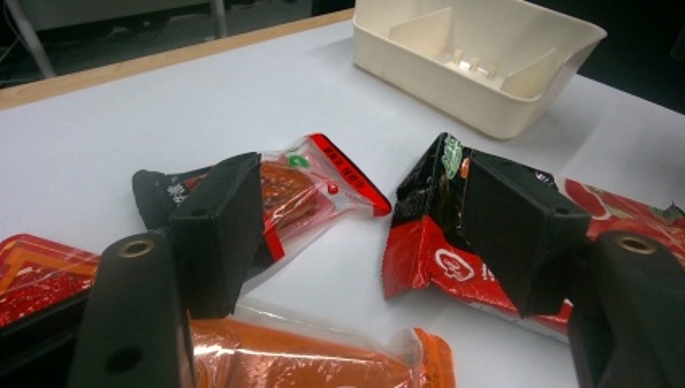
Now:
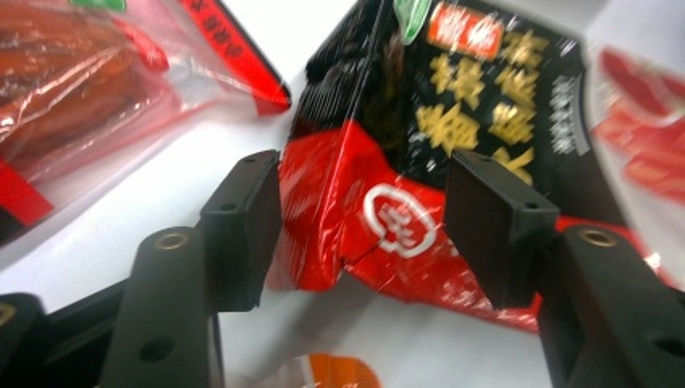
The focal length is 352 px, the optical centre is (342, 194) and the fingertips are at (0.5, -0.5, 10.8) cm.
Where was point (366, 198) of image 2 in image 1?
[436, 253]
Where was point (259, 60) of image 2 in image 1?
[373, 189]
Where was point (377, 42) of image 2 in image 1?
[435, 179]
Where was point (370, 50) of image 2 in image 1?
[432, 183]
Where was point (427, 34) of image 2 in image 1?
[460, 174]
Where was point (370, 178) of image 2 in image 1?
[437, 244]
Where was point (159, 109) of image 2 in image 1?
[327, 211]
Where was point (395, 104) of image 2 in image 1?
[446, 210]
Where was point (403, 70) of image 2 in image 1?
[449, 192]
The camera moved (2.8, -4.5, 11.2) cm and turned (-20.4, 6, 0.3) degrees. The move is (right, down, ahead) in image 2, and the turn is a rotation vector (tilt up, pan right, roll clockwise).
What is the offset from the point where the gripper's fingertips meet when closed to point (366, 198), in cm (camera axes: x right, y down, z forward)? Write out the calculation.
Same point in image 1: (436, 253)
Lens distortion: small
Corrected for the turn = (436, 253) rotated by (20.4, -6, -0.3) degrees = (397, 126)
Shift in y = 126 - 198 = -72 px
Pixels from centre = 126 - 194 = -68 px
Depth = (focal length * move down - pixels from centre * move ahead) / shift = (352 * (-4.5) - (-68) * 11.2) / (-72) = (-1584 - (-761.6)) / (-72) = -822.4 / (-72) = 11.4 cm
Right of the camera = (x - centre x) * depth / focal length = (366 - 342) * 11.4 / 352 = 0.8 cm
Down from the camera = (y - centre y) * depth / focal length = (198 - 194) * 11.4 / 352 = 0.1 cm
Offset = (right, down, depth) - fingertips = (0.8, 0.1, 11.4) - (0.5, -0.5, 10.8) = (0.3, 0.6, 0.6) cm
Would closing now pinch that exact spot? yes
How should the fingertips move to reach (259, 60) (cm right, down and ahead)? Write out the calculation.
Same point in image 1: (373, 189)
Lens distortion: small
Corrected for the turn = (373, 189) rotated by (20.4, -6, -0.3) degrees = (336, 57)
Shift in x = 336 - 259 = 77 px
Pixels from centre = 336 - 342 = -6 px
Depth = (focal length * move right - pixels from centre * move ahead) / shift = (352 * 2.8 - (-6) * 11.2) / 77 = (985.6 - (-67.2)) / 77 = 1052.8 / 77 = 13.7 cm
Right of the camera = (x - centre x) * depth / focal length = (259 - 342) * 13.7 / 352 = -3.2 cm
Down from the camera = (y - centre y) * depth / focal length = (60 - 194) * 13.7 / 352 = -5.2 cm
Offset = (right, down, depth) - fingertips = (-3.2, -5.2, 13.7) - (0.5, -0.5, 10.8) = (-3.7, -4.7, 2.9) cm
Would closing now pinch that exact spot? no
